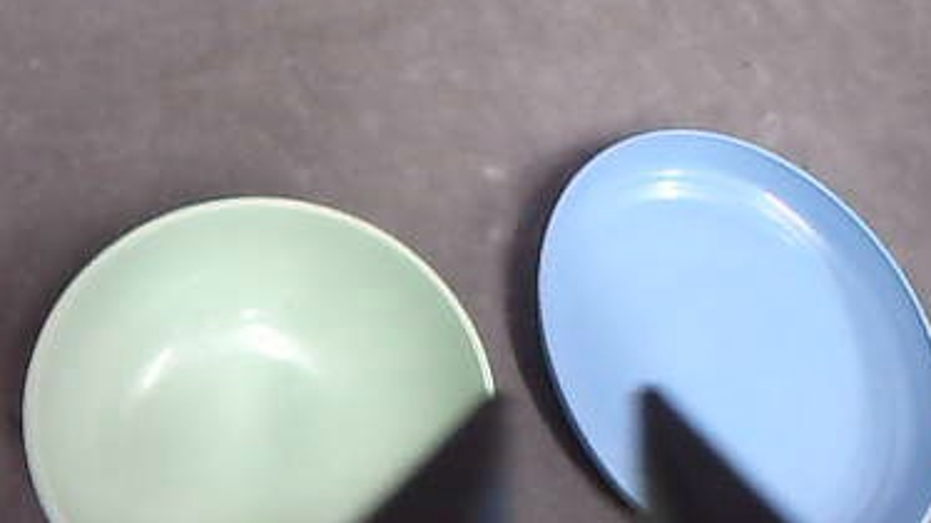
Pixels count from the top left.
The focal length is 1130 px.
How far must I translate sideways so my jaws align with the plate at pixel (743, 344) in centimetres? No need to be exact. right 7
How much does the wrist need to advance for the fingertips to be even with the bowl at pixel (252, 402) in centimetres? No need to be exact. Just the number. 22
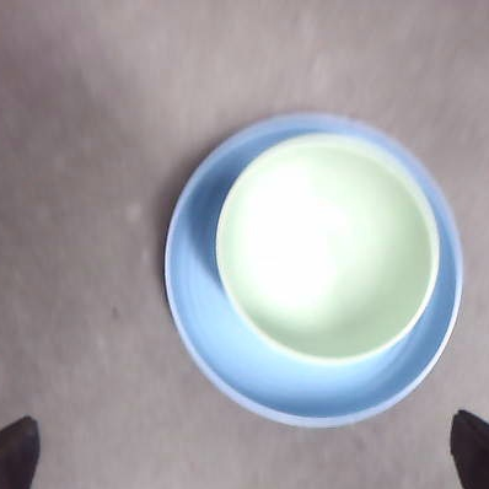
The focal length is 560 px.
How far must I translate sideways so my jaws align with the bowl at pixel (326, 247) in centimetres? No need to be exact. right 5
How much does the wrist need to advance for the fingertips to be even with the plate at pixel (195, 309) in centimetres? No need to be exact. Just the number. 24
